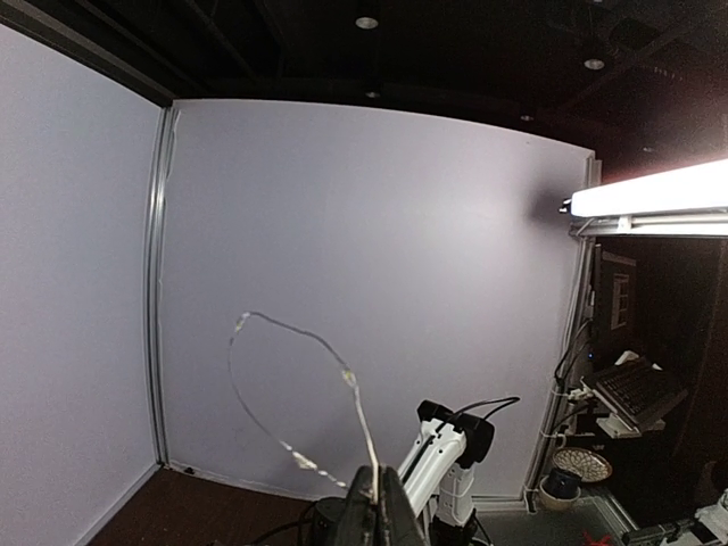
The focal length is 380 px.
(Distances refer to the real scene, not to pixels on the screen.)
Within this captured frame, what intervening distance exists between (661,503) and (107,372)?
2931mm

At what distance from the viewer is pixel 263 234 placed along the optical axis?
2.744 feet

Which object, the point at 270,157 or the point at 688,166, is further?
the point at 270,157

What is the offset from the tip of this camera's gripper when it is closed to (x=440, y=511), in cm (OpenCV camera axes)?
(12.1, 36.4, 52.2)

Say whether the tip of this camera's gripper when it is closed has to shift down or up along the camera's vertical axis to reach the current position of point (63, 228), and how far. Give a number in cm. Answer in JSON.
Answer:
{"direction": "up", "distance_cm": 15.6}

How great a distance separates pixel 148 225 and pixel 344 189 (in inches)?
19.42

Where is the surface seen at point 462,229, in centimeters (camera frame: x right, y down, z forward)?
(19.2, -12.1, 81.7)

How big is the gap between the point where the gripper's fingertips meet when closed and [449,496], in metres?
0.597

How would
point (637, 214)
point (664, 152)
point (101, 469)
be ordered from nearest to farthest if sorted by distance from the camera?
point (637, 214)
point (101, 469)
point (664, 152)

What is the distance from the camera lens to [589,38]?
6.517 feet

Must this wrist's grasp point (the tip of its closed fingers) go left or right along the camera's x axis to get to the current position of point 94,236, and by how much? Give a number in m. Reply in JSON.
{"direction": "left", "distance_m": 0.570}

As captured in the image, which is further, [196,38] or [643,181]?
[196,38]

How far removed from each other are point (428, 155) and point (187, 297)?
658 millimetres

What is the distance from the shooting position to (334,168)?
2.671 feet

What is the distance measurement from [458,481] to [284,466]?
1.703 ft

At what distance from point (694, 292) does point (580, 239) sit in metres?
2.620

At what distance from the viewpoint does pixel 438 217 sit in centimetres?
81.6

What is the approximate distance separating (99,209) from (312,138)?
1.607ft

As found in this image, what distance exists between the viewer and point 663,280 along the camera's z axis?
2.769 meters

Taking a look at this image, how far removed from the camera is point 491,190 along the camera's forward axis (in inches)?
31.68

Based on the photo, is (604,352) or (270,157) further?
(270,157)

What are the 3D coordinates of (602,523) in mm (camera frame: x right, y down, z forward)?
(591, 620, 739)

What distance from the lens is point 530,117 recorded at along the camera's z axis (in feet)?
10.658

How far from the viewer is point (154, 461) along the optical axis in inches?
34.34

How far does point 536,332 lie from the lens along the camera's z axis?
83.3 cm

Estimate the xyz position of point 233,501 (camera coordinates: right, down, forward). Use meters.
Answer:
(-0.342, 0.527, 0.790)

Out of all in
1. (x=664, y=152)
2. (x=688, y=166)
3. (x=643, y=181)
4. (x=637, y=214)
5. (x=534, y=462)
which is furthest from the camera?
(x=664, y=152)
